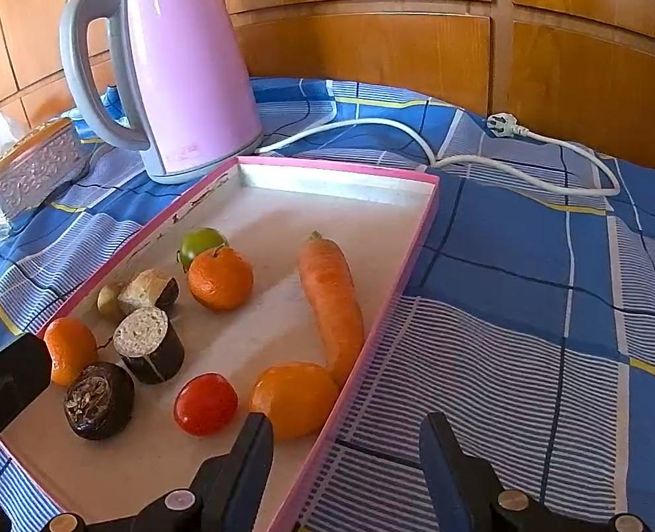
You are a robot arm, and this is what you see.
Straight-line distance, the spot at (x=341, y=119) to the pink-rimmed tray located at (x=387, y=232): 0.270 m.
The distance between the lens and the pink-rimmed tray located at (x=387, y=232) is 0.288 m.
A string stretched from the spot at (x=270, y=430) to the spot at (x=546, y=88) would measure 0.475 m.
